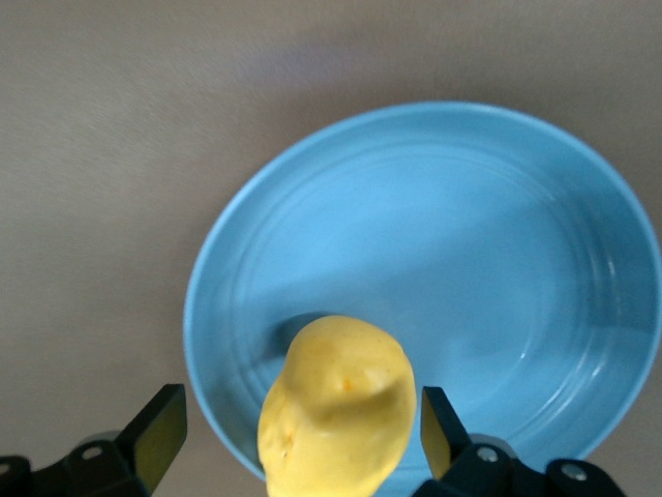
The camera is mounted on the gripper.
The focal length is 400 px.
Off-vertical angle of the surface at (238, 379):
65 degrees
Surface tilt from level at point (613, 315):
29 degrees
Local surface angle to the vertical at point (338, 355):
49 degrees
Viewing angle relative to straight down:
17 degrees
